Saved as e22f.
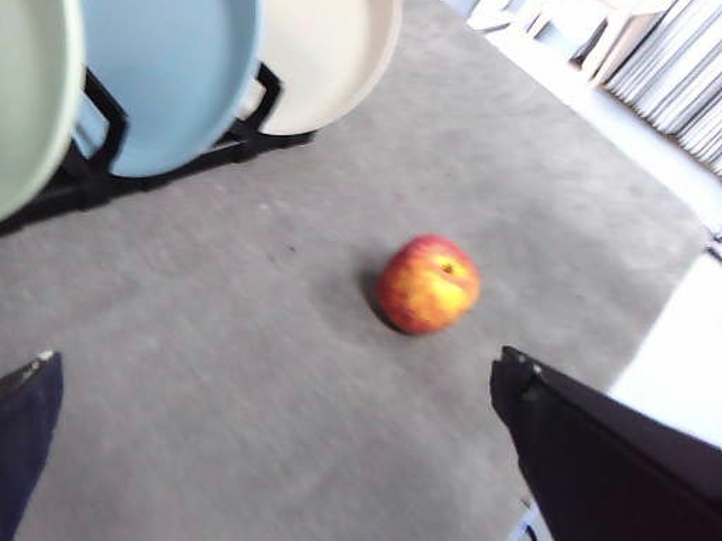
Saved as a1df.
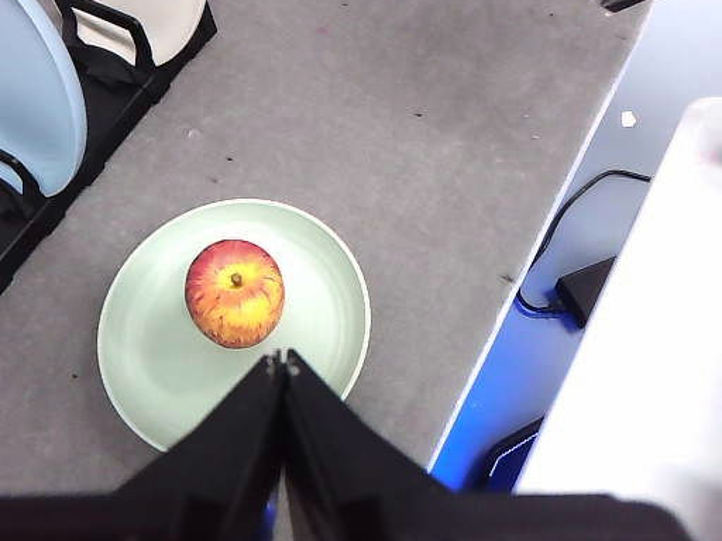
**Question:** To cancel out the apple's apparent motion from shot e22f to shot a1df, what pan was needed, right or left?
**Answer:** left

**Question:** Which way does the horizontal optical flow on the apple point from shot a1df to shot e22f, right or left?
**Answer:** right

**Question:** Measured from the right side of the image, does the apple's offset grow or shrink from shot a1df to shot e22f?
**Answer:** shrink

